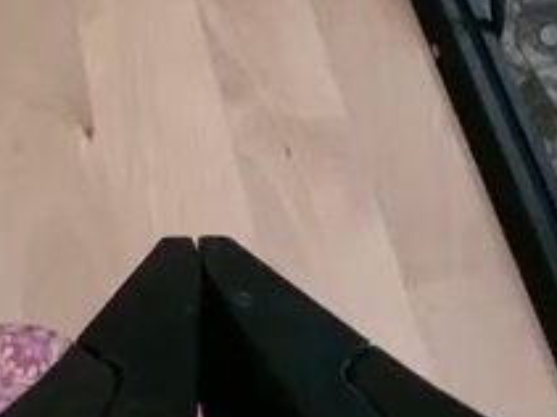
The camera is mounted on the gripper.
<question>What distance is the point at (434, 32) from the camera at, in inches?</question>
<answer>The depth is 14.2 inches.</answer>
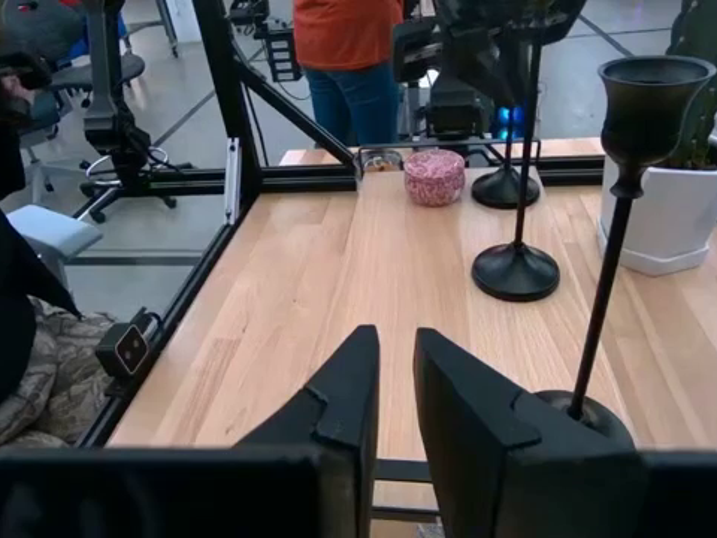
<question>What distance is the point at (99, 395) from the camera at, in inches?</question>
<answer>The depth is 23.3 inches.</answer>
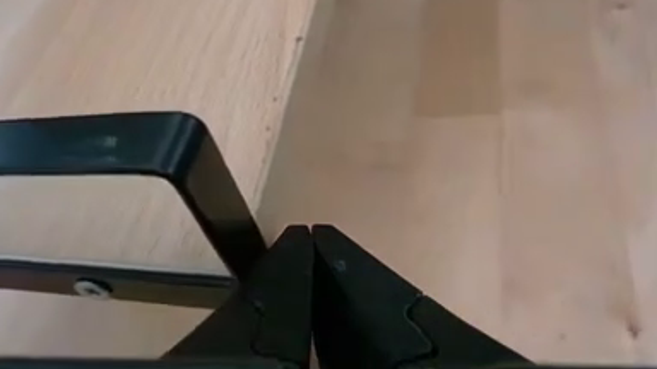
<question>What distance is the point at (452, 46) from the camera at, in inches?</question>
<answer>The depth is 13.7 inches.</answer>
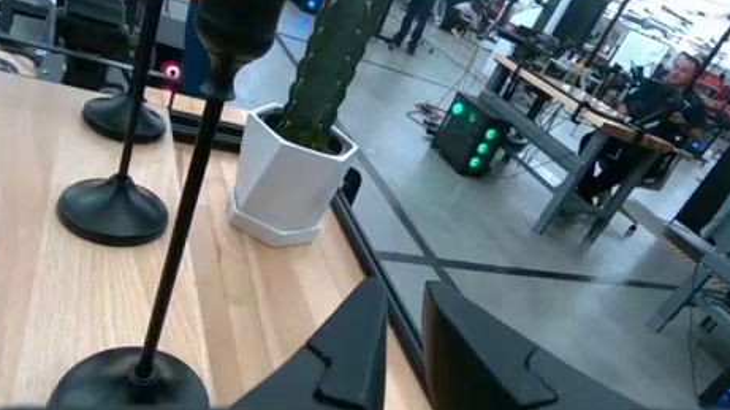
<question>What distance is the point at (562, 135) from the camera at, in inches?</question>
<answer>The depth is 144.3 inches.</answer>
